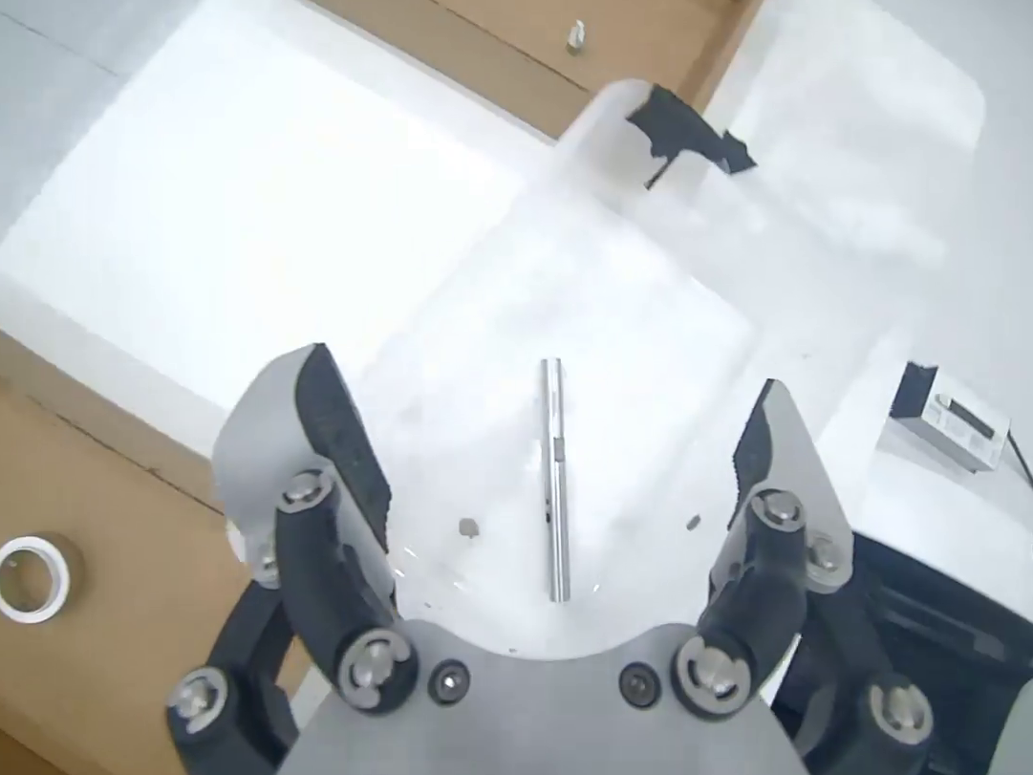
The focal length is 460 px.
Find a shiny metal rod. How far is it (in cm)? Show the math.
Location: (553, 378)
Edge pixels: (550, 358), (559, 602)
Size in the image = √((559 − 550)² + (602 − 358)²) = 244 px
Physical size ≈ 15.8 cm
Distance = focal length × physical size ÷ size in the image = 460 × 15.8 ÷ 244 = 29.8 cm
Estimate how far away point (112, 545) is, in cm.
26.0
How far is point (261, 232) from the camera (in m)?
0.298
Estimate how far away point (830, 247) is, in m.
0.358
